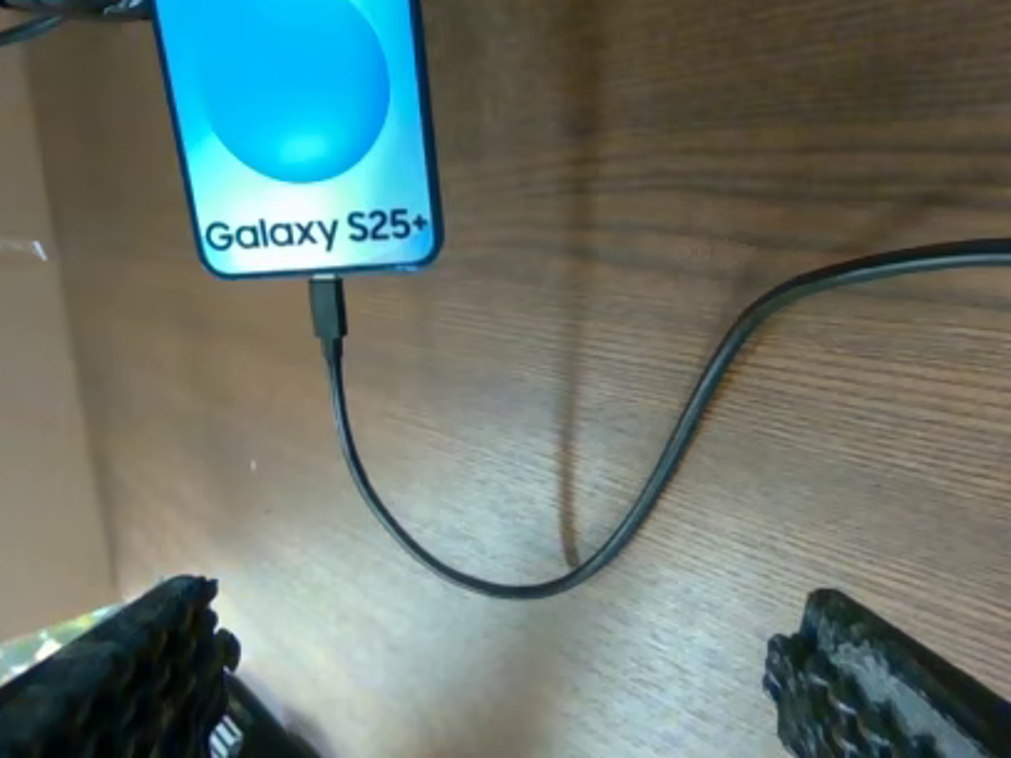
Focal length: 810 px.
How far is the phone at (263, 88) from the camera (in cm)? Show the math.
Physical span: about 7.4 cm
Endpoints: (170, 98), (424, 72)
Apparent span = sqrt((424 - 170)^2 + (98 - 72)^2) = 255 px
Distance = focal length * physical span / apparent span = 810 * 7.4 / 255 = 23.5 cm
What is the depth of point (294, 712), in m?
0.51
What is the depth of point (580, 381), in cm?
25.4
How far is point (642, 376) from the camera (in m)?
0.23
